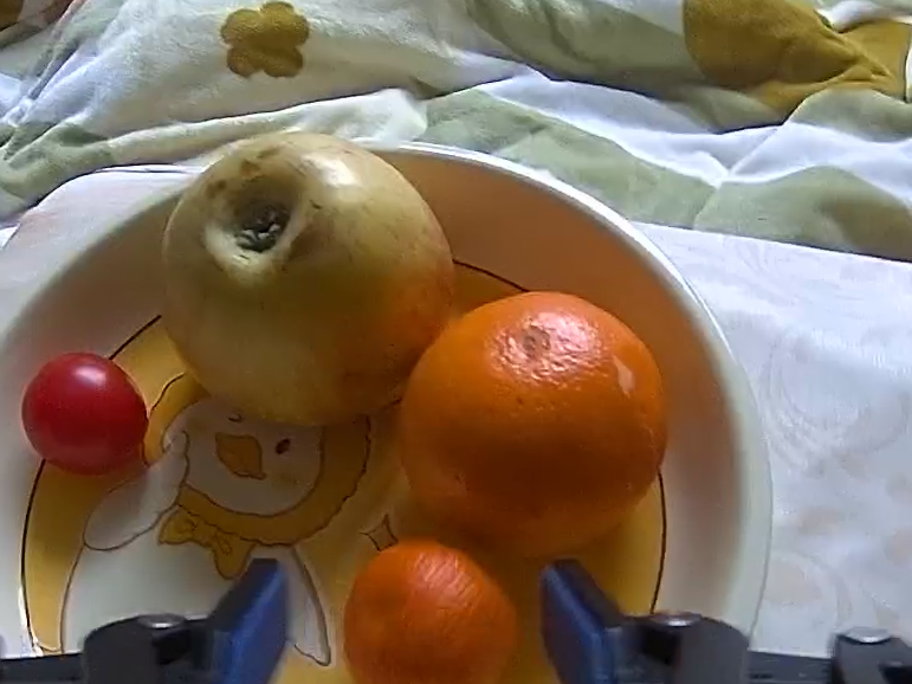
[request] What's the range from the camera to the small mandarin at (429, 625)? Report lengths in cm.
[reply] 15.8 cm.
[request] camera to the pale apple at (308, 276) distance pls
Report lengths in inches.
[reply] 7.2 in.
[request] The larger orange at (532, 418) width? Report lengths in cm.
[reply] 5.4 cm.
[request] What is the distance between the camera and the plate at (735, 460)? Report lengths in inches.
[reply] 6.9 in.
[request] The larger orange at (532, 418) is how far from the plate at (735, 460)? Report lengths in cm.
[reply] 4.5 cm.
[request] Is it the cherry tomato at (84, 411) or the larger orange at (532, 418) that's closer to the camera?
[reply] The larger orange.
